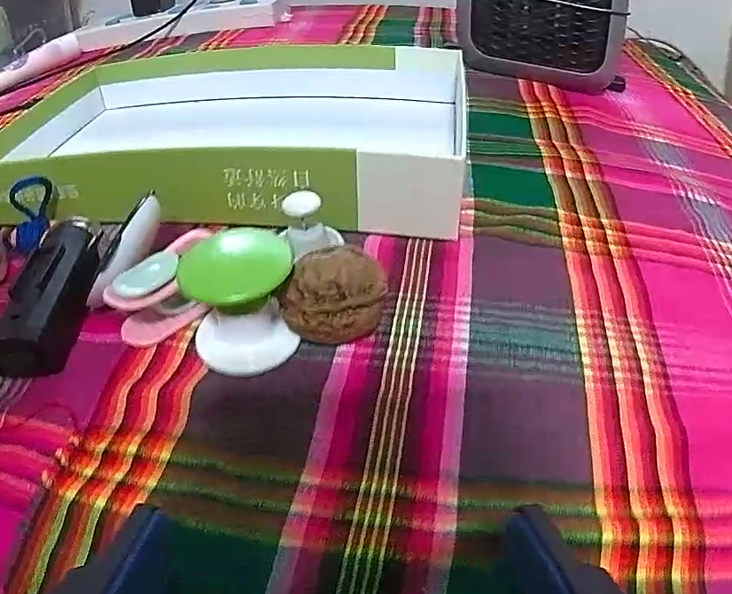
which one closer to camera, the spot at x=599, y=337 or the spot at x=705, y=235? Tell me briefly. The spot at x=599, y=337 is the nearer one.
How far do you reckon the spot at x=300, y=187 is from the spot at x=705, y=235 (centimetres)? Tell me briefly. About 18.3cm, straight-line.
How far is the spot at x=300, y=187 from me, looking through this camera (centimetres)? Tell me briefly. I'd say 19.8cm.
